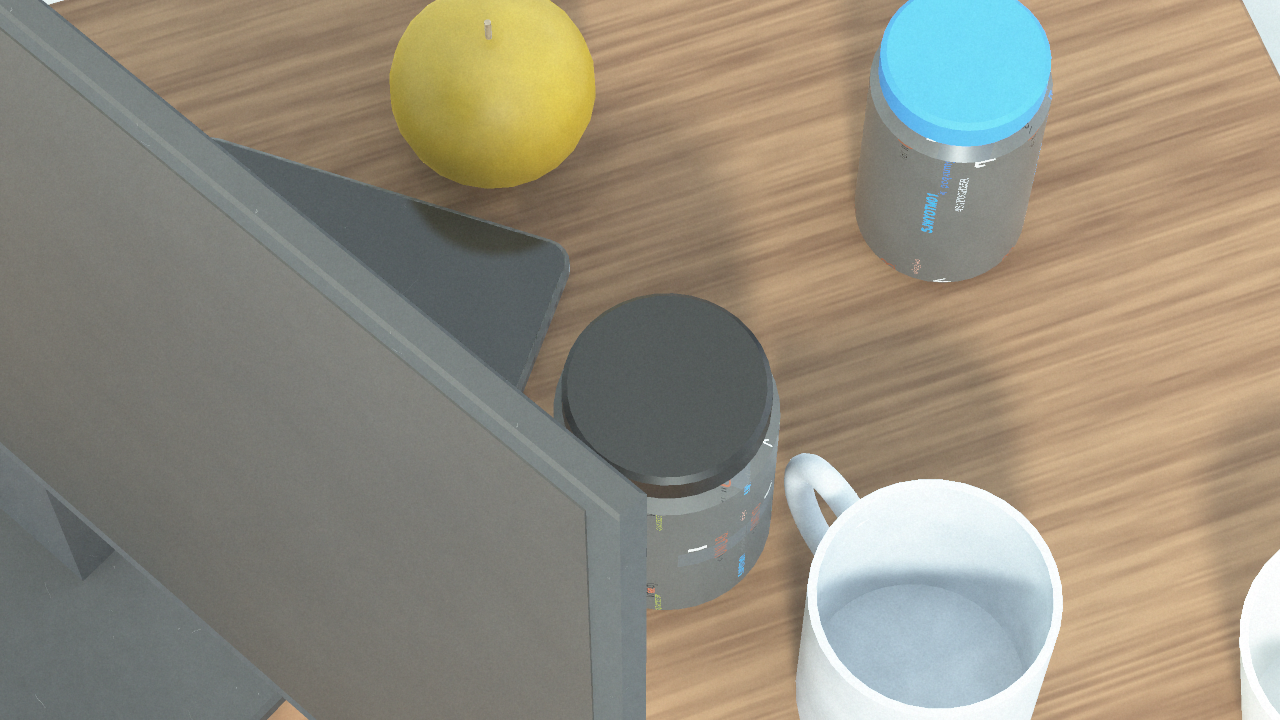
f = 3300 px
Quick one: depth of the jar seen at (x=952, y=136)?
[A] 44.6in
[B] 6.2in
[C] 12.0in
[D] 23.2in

[A]

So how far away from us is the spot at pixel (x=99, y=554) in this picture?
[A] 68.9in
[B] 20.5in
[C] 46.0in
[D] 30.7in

[C]

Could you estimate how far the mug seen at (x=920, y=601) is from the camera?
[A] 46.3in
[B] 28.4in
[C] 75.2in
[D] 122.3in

[A]

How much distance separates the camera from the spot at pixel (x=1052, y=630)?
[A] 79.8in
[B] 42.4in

[B]

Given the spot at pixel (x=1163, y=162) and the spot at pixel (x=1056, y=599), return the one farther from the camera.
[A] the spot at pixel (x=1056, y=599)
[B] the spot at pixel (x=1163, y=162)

[B]

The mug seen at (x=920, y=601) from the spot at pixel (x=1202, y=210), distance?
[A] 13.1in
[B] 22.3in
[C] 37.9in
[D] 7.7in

[D]

